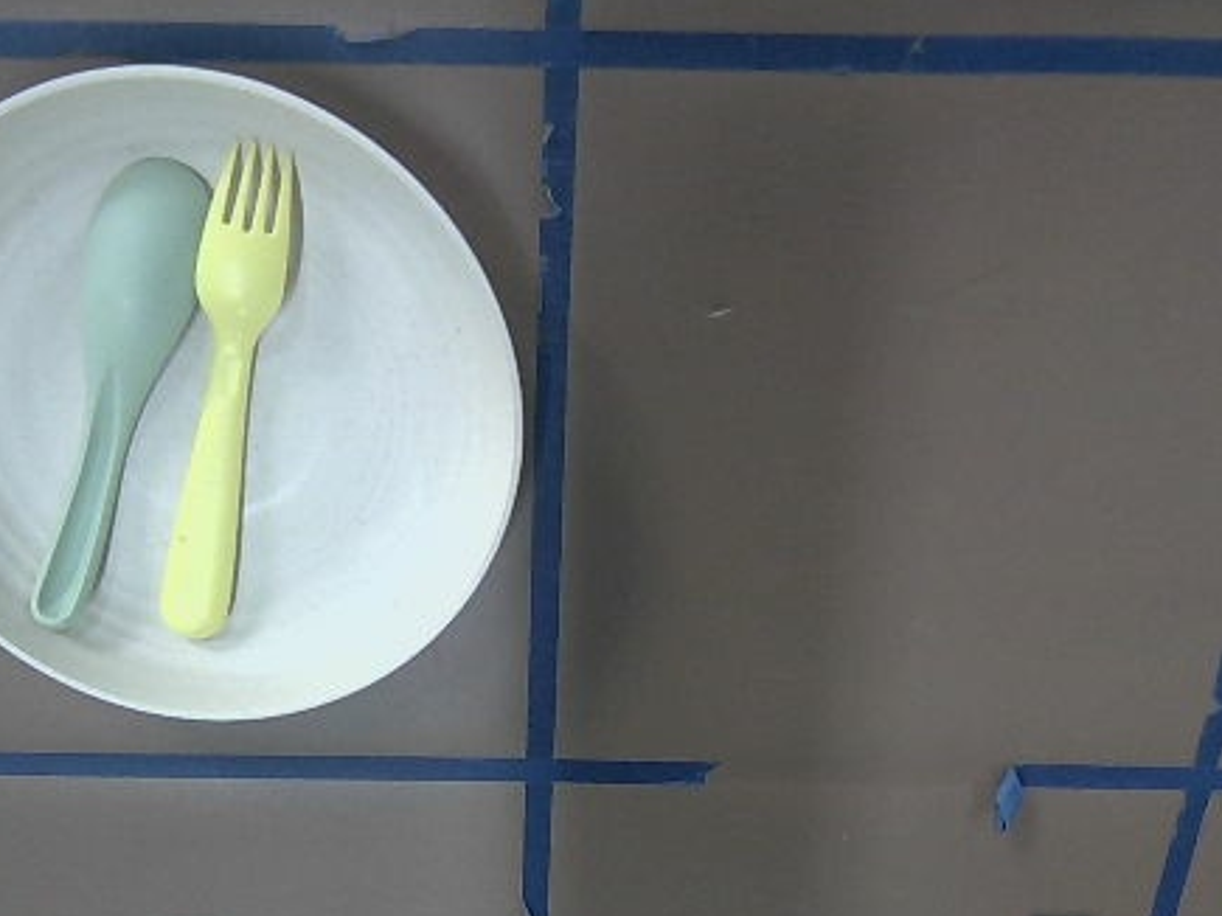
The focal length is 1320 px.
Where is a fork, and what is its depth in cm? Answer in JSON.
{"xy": [245, 243], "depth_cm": 37.5}
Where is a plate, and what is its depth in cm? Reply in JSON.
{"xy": [389, 400], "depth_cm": 40.9}
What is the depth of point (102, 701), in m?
0.459
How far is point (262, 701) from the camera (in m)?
0.429
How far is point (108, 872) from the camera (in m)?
0.489
